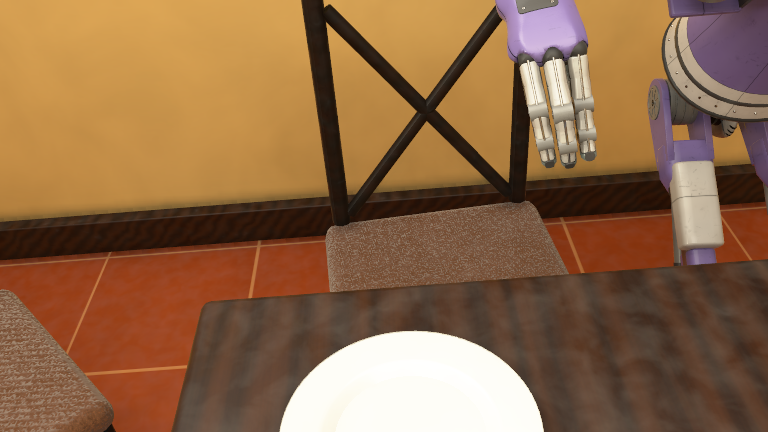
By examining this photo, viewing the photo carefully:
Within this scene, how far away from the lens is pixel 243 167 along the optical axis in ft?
7.022

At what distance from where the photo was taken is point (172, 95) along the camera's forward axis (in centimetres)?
198.8

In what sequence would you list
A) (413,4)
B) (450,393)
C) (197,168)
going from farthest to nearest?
1. (197,168)
2. (413,4)
3. (450,393)

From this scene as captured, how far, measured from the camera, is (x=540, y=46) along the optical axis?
0.583m

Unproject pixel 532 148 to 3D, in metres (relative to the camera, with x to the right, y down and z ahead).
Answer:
(0.450, -0.204, 2.135)

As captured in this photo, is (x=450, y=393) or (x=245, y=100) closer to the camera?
(x=450, y=393)

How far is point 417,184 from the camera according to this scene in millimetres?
2200

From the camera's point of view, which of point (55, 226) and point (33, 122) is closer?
point (33, 122)

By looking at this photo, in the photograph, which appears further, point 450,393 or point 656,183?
point 656,183

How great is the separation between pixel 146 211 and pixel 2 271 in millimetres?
491

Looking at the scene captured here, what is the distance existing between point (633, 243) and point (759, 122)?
2.730 ft

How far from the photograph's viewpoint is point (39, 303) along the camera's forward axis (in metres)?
2.080

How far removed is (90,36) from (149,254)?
2.284 ft

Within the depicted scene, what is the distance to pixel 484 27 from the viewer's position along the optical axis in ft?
4.165

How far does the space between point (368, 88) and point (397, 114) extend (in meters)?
0.119

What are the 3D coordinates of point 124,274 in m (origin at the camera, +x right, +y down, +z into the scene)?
(-0.794, 0.179, 2.159)

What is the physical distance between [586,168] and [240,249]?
110.8cm

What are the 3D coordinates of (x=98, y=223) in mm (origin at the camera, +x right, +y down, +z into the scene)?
(-883, 23, 2181)

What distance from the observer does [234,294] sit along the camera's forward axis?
2.052 metres

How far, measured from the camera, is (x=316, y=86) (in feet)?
4.246

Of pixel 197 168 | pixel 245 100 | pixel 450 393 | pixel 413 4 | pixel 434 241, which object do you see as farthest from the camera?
pixel 197 168

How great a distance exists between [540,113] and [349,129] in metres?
1.517

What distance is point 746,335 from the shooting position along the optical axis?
783 millimetres
